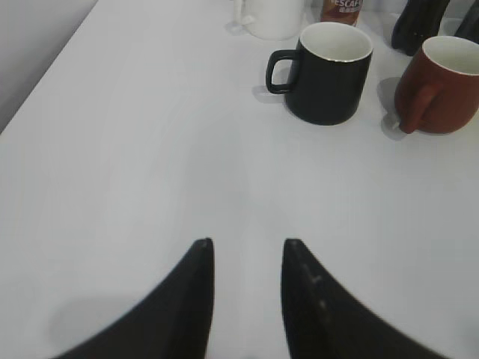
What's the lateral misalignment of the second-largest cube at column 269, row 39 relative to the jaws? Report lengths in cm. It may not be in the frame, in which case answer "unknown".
unknown
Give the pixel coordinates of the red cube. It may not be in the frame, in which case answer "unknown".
unknown
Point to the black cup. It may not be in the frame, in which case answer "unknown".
column 329, row 71
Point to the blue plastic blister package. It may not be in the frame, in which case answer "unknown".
unknown
